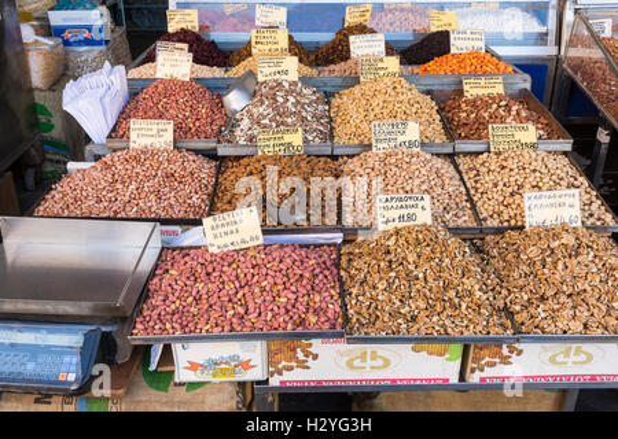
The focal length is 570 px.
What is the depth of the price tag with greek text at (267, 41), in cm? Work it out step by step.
Endpoints: (250, 41), (288, 41)
Real size ≈ 25.5 cm
Apparent size = 288 − 250 = 38 px
Distance = focal length × real size ÷ apparent size = 570 × 25.5 ÷ 38 = 382.5 cm
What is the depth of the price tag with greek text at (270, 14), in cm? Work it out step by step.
Endpoints: (254, 16), (287, 16)
Real size ≈ 23.9 cm
Apparent size = 287 − 254 = 33 px
Distance = focal length × real size ÷ apparent size = 570 × 23.9 ÷ 33 = 412.8 cm
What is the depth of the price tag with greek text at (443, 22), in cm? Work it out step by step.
Endpoints: (429, 20), (457, 20)
Real size ≈ 20.9 cm
Apparent size = 457 − 429 = 28 px
Distance = focal length × real size ÷ apparent size = 570 × 20.9 ÷ 28 = 425.5 cm
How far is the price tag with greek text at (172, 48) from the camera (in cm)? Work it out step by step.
Endpoints: (155, 47), (188, 47)
Real size ≈ 20.9 cm
Apparent size = 188 − 155 = 33 px
Distance = focal length × real size ÷ apparent size = 570 × 20.9 ÷ 33 = 361.0 cm
